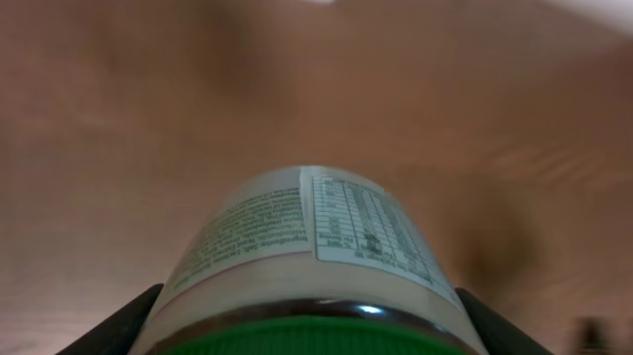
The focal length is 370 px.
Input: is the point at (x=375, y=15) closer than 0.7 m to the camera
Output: yep
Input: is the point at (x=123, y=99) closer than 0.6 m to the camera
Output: yep
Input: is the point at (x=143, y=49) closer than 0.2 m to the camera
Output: nope
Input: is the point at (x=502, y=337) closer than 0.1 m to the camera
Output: yep
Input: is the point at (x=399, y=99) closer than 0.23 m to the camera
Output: nope
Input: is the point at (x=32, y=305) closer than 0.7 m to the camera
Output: yep
